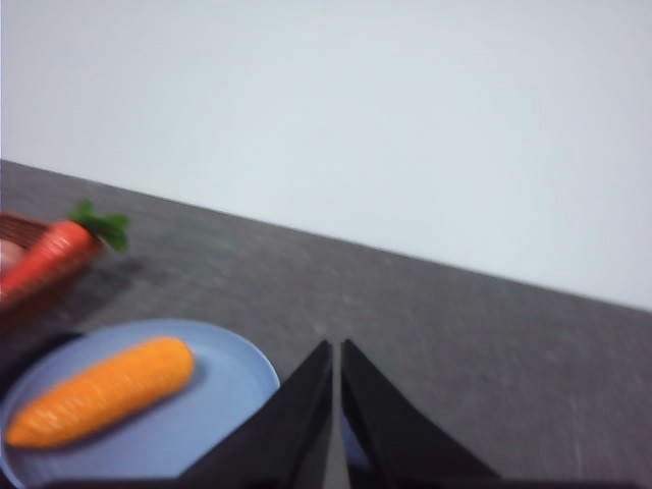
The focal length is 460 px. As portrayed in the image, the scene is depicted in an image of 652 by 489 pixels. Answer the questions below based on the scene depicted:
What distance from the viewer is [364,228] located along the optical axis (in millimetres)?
751

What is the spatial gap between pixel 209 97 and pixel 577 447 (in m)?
0.661

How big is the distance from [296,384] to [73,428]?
0.980 feet

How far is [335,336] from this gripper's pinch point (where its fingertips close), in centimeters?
40.4

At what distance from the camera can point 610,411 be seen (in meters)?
0.475

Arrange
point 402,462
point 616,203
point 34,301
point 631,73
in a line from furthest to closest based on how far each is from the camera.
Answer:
1. point 616,203
2. point 631,73
3. point 34,301
4. point 402,462

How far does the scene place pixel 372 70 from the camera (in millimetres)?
654

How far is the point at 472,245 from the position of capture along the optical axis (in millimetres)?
722

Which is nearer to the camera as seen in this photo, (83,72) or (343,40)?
(343,40)

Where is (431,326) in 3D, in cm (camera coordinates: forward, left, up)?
(57.1, -12.1, -10.4)

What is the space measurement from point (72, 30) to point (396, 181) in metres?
0.566

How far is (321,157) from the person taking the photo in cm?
71.9

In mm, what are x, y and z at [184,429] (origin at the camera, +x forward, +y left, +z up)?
(362, 117, -146)

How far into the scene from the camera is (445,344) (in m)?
0.540

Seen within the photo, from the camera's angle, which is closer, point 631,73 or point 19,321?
point 19,321

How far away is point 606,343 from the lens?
0.599 meters

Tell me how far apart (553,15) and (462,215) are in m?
0.286

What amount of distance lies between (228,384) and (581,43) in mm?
584

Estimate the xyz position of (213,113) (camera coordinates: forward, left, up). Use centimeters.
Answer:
(73.1, 19.2, 20.6)

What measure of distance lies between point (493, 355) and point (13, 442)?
1.510 feet

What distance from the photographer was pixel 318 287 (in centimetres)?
61.7

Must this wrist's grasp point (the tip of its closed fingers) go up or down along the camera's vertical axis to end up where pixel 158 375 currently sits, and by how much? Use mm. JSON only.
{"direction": "down", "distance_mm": 75}

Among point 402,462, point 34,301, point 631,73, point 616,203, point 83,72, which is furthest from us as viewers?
point 83,72

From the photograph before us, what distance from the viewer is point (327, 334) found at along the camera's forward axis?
521mm

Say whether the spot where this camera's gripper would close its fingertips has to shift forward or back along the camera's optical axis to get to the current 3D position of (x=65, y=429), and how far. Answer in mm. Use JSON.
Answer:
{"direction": "forward", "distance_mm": 191}

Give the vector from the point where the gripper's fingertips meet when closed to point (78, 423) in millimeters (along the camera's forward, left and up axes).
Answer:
(197, 178, -96)
